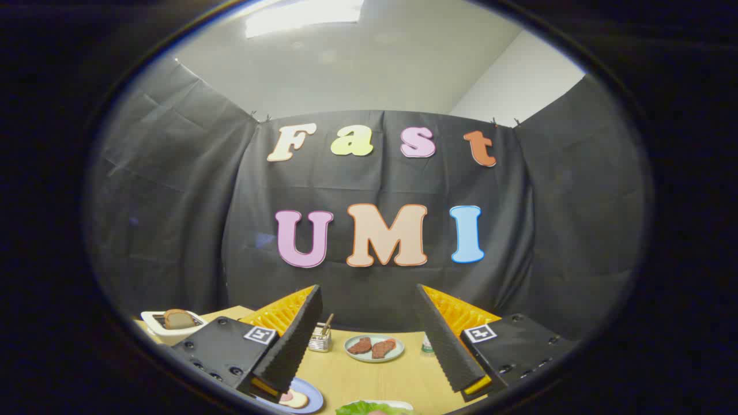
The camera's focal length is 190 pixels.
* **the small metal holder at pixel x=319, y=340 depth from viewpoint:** 465 mm.
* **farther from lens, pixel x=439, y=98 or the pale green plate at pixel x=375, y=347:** Pixel x=439, y=98.
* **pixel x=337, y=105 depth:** 1918 mm.
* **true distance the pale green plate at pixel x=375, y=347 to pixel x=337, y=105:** 2541 mm.
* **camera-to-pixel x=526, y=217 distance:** 759 mm.
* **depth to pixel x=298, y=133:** 998 mm.
